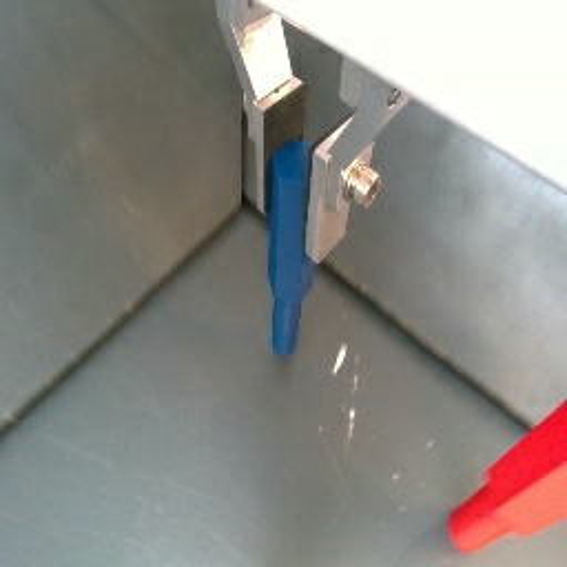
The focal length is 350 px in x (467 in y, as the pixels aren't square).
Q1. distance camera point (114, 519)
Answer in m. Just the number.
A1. 0.169

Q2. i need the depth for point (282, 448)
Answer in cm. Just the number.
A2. 18.9

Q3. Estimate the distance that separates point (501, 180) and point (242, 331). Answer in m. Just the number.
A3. 0.170

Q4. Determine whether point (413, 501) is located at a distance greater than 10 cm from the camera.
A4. yes

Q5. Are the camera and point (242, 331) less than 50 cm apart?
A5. yes

